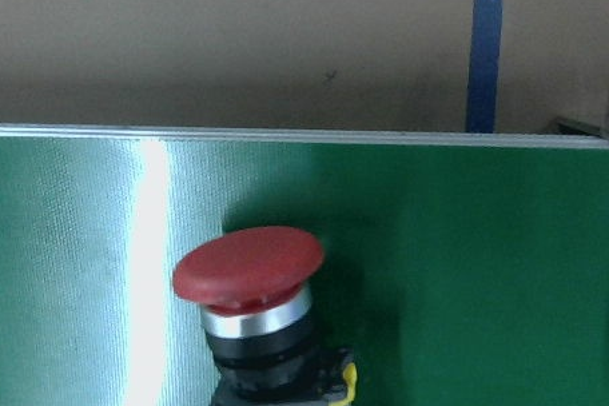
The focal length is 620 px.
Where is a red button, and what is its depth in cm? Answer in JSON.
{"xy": [247, 270], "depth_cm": 15.0}
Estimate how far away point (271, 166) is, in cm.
17.3
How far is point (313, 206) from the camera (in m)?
0.17
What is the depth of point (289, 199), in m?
0.17
